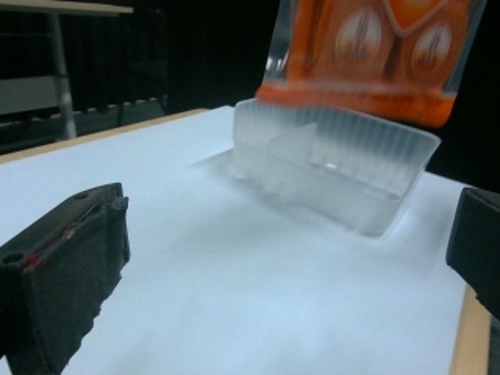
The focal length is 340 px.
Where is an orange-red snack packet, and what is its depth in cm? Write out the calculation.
Location: (367, 57)
Edge pixels: (273, 36), (463, 64)
Size in pixels = sqrt((463 - 273)^2 + (64 - 36)^2) = 192 px
True size ≈ 17.4 cm
Depth = focal length * true size / size in pixels = 340 * 17.4 / 192 = 30.8 cm
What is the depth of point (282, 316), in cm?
26.5
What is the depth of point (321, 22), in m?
0.281
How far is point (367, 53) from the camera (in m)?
0.296
